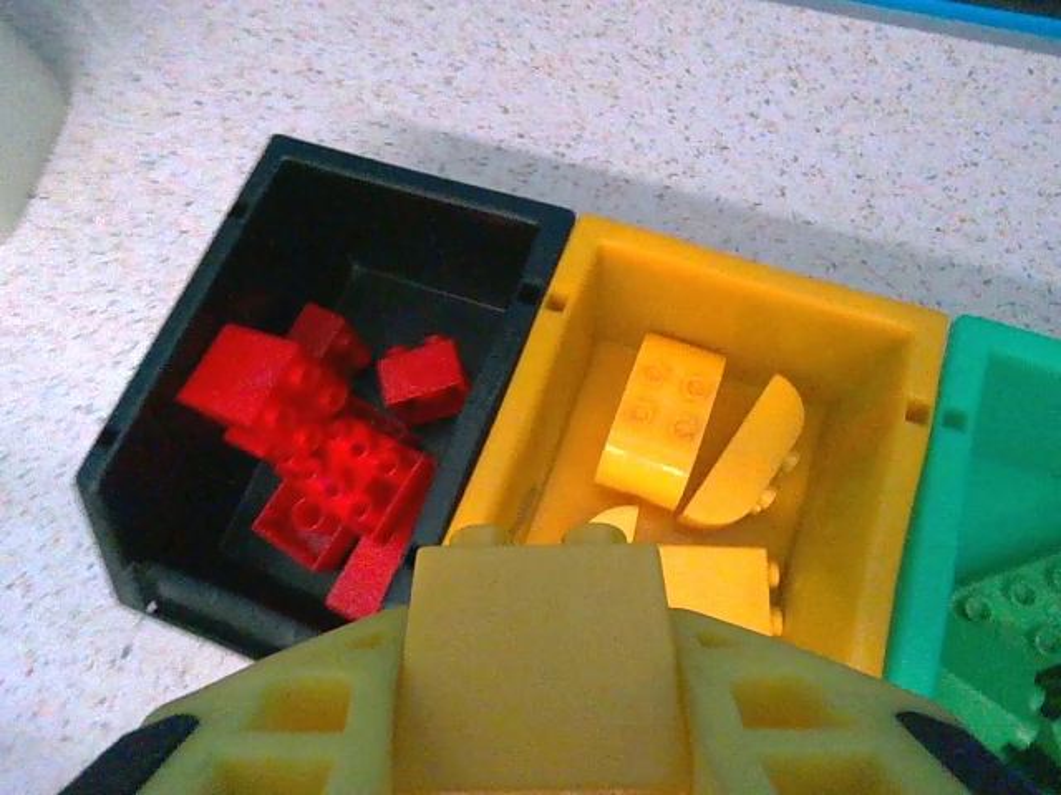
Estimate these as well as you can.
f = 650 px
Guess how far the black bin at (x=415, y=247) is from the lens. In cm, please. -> 26.5 cm
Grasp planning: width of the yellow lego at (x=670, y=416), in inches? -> 1.2 in
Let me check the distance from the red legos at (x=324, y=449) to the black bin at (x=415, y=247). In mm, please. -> 91 mm
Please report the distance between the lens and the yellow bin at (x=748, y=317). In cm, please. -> 22.1 cm
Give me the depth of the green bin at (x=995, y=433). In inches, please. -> 9.0 in
